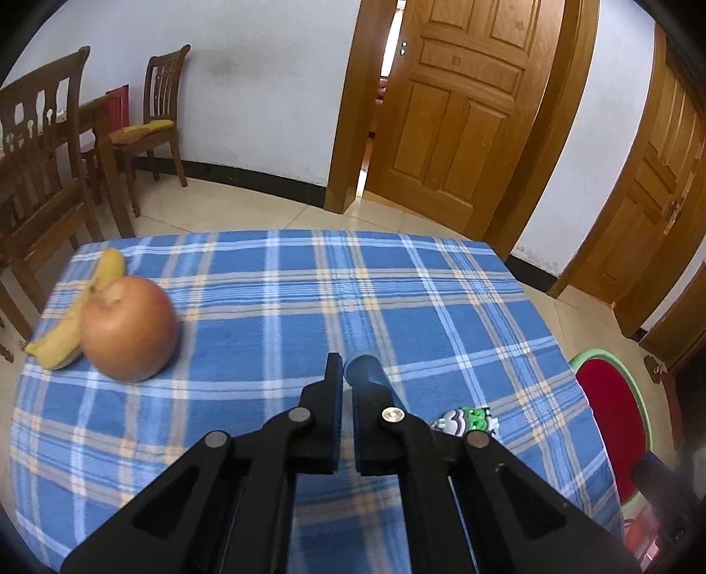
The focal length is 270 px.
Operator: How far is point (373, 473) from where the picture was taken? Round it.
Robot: around 7 cm
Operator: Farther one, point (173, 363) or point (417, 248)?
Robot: point (417, 248)
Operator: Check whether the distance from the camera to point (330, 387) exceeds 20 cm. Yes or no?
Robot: no
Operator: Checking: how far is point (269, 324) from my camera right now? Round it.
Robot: around 20 cm
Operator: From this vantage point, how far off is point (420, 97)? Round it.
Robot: around 112 cm
